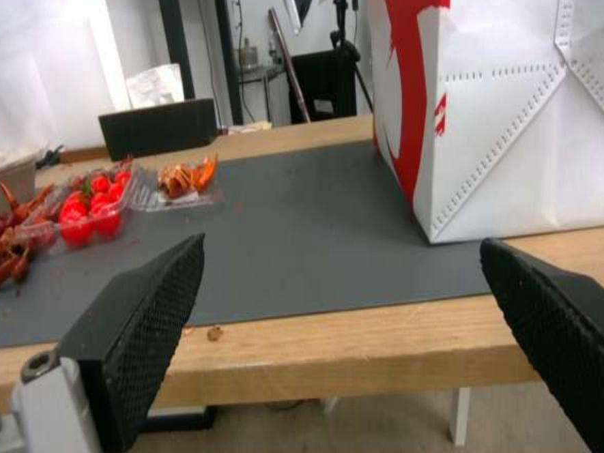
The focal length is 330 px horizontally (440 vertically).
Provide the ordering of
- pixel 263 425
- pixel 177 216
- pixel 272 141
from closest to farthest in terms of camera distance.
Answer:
pixel 177 216 → pixel 272 141 → pixel 263 425

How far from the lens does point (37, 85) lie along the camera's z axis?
83.5 cm

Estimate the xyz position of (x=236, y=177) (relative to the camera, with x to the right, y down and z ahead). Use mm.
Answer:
(-100, -56, 516)

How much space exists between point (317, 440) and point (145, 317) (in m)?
1.11

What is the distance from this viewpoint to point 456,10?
216 mm

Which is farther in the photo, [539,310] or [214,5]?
[214,5]

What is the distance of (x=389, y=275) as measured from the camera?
246mm

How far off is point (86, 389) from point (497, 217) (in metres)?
0.28

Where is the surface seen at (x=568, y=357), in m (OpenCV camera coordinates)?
(0.066, 0.024, 0.079)

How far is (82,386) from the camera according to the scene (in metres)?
0.07

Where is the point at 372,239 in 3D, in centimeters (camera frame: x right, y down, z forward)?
(6.3, 0.9, 29.5)

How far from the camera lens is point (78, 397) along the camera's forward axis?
0.07 m

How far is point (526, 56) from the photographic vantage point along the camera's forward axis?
0.23m

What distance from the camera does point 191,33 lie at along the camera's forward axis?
107.2 centimetres

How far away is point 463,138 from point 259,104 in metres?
1.76

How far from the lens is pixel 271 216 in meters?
0.37

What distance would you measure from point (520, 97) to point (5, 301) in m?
0.44

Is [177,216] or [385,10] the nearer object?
[385,10]

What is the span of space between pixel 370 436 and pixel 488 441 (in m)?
0.35

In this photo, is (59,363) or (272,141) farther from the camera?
(272,141)

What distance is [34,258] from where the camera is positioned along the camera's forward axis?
1.189 feet

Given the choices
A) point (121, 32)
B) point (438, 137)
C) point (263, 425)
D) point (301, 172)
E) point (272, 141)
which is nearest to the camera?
point (438, 137)

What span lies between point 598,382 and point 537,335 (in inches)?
0.78
